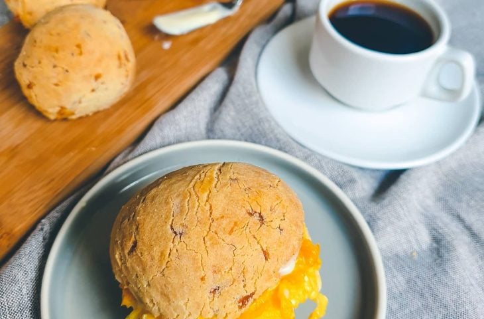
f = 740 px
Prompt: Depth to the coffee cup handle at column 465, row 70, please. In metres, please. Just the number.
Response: 0.474

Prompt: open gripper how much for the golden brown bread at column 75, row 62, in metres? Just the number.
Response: 0.074

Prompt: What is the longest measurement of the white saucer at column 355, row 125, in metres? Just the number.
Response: 0.141

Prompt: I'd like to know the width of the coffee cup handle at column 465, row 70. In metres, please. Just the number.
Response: 0.028

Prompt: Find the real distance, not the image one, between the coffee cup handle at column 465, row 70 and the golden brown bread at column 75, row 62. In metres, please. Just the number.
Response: 0.247

